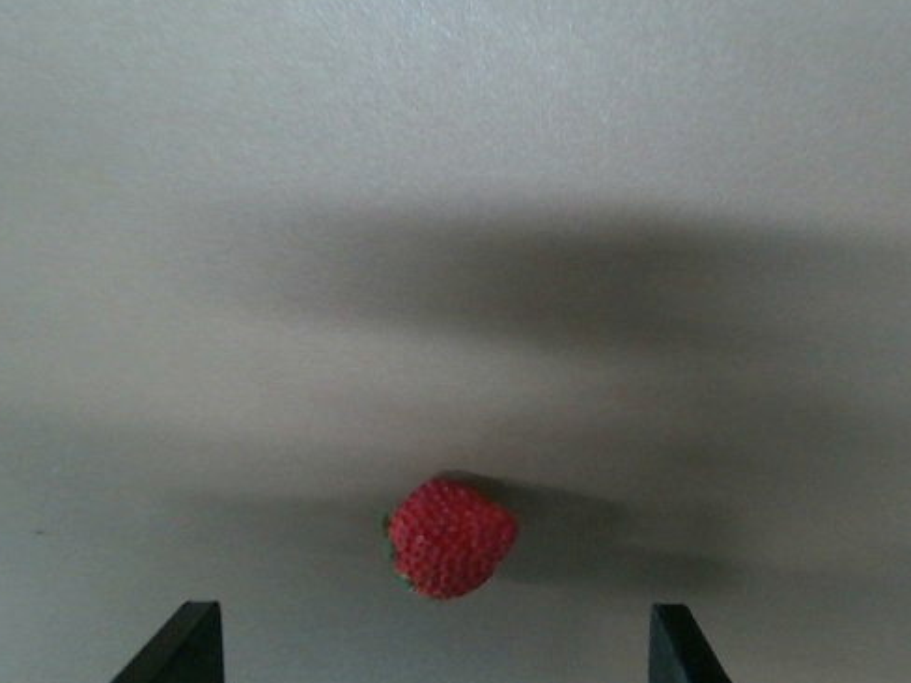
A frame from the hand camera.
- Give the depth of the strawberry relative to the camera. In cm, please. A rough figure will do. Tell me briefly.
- The strawberry sits 19 centimeters from the camera.
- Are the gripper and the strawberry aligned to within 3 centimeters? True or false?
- true
